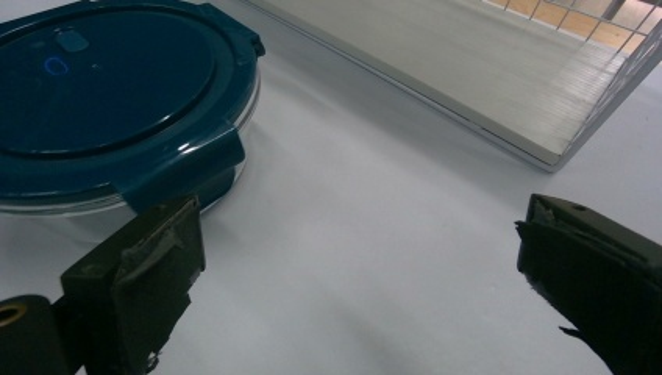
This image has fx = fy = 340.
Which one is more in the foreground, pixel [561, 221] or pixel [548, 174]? The closer one is pixel [561, 221].
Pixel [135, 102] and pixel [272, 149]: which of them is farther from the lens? Farther: pixel [272, 149]
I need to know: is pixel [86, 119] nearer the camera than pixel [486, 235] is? yes
